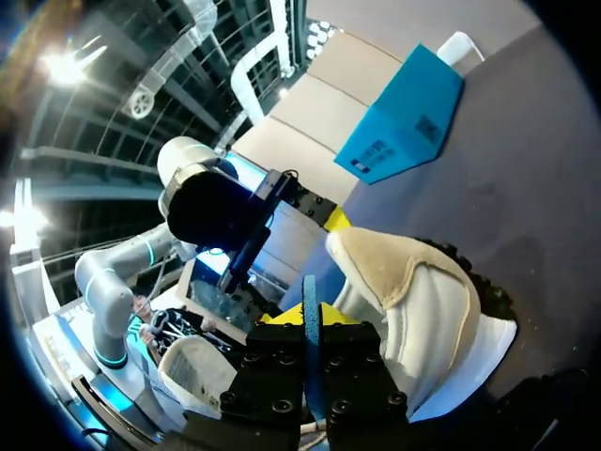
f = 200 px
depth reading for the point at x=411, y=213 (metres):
0.272
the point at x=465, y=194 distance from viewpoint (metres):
0.172
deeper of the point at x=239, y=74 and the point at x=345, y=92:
point at x=239, y=74
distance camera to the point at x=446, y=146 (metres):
0.258
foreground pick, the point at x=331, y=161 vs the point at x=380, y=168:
point at x=380, y=168
